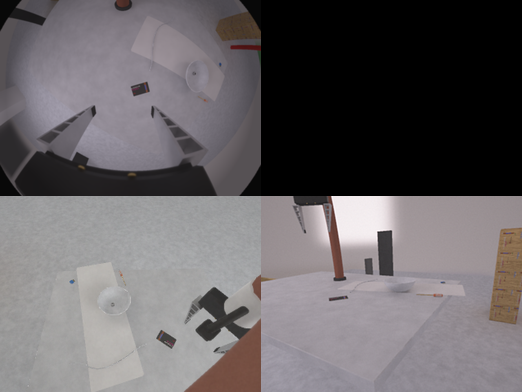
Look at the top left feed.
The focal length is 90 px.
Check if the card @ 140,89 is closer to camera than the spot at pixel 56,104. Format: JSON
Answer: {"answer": true}
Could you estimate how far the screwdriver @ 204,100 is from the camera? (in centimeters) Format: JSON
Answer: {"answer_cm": 46.1}
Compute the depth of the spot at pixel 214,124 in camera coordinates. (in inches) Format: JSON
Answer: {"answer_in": 55.2}
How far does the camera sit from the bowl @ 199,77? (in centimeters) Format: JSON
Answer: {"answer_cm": 41.3}
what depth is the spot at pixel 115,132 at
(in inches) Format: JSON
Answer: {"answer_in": 21.1}
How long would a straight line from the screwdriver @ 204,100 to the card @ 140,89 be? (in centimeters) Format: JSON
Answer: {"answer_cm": 44.3}
